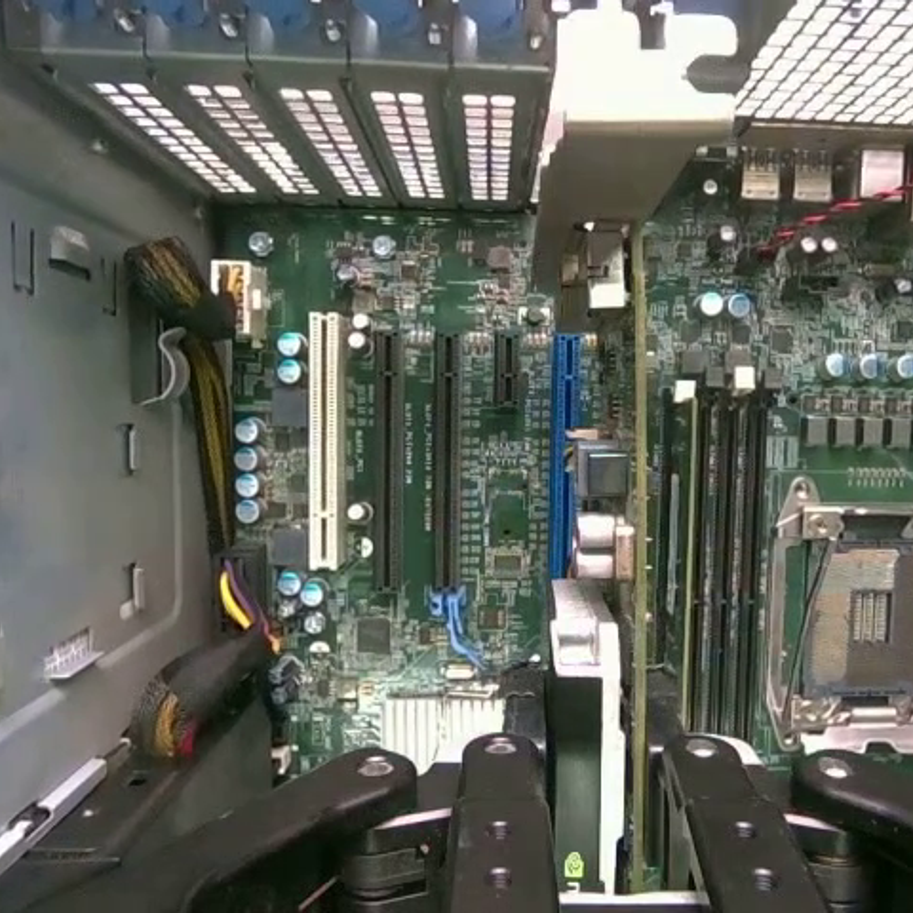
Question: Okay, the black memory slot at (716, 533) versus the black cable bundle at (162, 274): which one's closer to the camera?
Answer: black cable bundle

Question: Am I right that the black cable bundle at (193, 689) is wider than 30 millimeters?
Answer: no

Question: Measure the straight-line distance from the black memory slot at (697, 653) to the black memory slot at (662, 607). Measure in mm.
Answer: 21

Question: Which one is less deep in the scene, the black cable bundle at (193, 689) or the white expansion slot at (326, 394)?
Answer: black cable bundle

